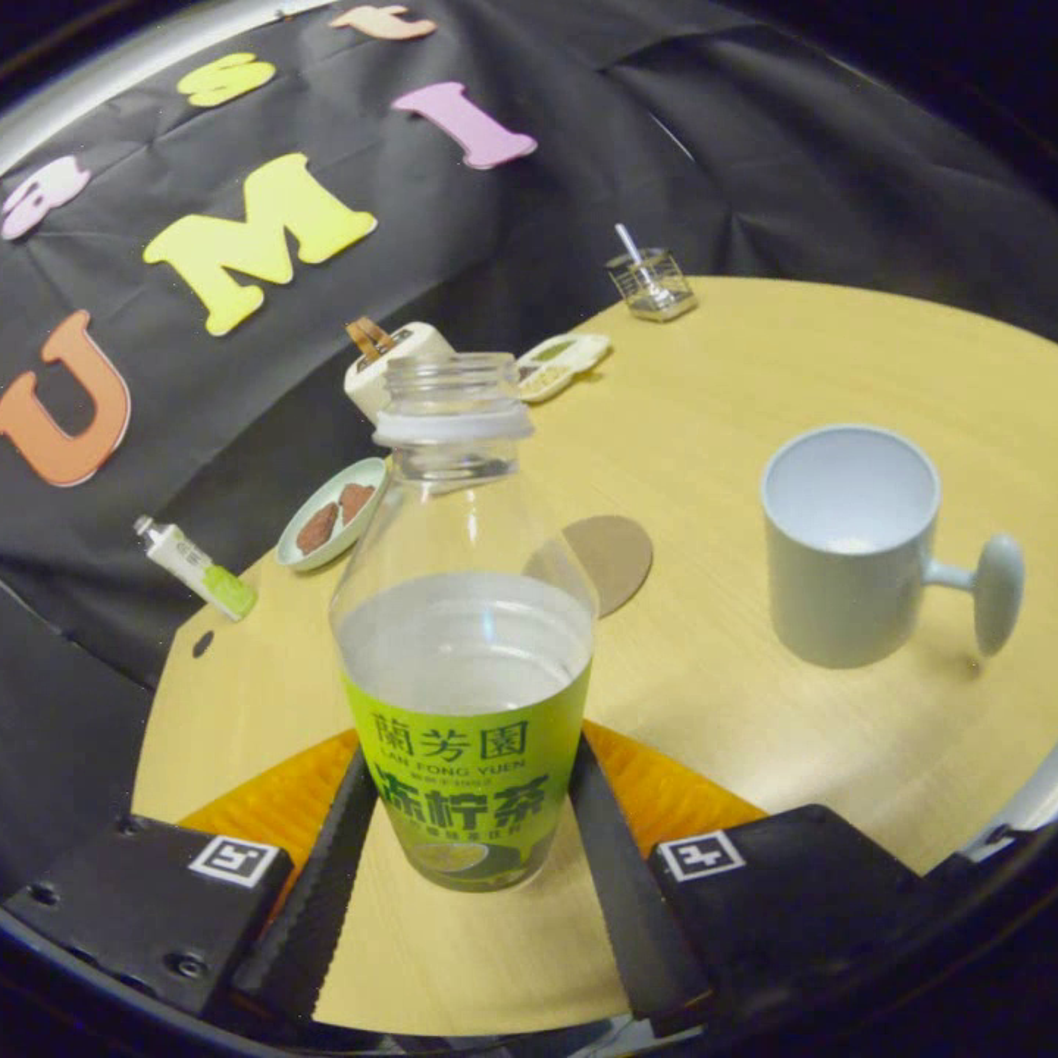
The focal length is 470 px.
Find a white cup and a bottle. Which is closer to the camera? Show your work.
White cup: at (838, 589), depth ≈ 12.6 cm
Bottle: at (466, 607), depth ≈ 9.2 cm
Comparison: 9.2 < 12.6
Closer: bottle
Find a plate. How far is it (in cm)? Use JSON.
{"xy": [368, 472], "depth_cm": 66.5}
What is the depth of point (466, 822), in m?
0.102
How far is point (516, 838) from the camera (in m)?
0.108
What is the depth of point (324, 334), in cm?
65.4
